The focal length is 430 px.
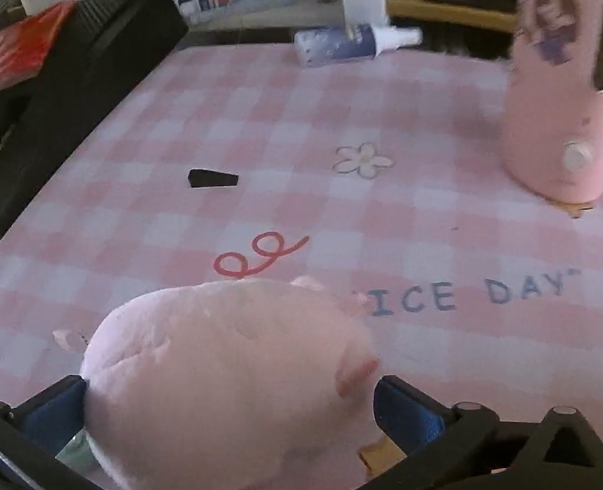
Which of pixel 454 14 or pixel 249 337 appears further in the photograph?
pixel 454 14

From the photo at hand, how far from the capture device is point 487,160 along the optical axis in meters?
0.271

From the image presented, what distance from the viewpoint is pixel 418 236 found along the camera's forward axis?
23.5cm

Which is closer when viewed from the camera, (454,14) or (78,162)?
(78,162)

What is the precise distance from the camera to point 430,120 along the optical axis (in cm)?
30.4

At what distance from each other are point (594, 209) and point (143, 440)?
0.276m

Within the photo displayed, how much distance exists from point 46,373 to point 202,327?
0.143m

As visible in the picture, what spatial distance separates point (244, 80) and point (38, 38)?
0.880 feet

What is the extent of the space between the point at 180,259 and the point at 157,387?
0.144 metres

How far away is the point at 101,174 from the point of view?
0.305 meters

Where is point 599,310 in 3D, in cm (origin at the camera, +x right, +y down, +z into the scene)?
(15.9, 3.0, 19.2)

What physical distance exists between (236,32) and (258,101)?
0.594 feet

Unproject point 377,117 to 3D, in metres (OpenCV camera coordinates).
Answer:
(0.057, -0.093, 0.311)

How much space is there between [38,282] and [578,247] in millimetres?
326

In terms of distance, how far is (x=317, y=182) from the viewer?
270mm

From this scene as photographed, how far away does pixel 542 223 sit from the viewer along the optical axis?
0.765ft

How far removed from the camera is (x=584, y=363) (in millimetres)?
175

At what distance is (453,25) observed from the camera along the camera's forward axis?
37.9cm

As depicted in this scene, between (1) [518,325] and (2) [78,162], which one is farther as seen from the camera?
(2) [78,162]

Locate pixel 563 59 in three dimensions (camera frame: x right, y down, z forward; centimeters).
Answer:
(13.7, -9.5, 18.2)

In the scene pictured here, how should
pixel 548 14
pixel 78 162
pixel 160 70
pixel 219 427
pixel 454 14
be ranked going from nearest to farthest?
pixel 219 427, pixel 548 14, pixel 78 162, pixel 454 14, pixel 160 70

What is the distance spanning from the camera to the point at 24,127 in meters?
0.323

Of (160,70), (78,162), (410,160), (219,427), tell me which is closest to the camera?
(219,427)
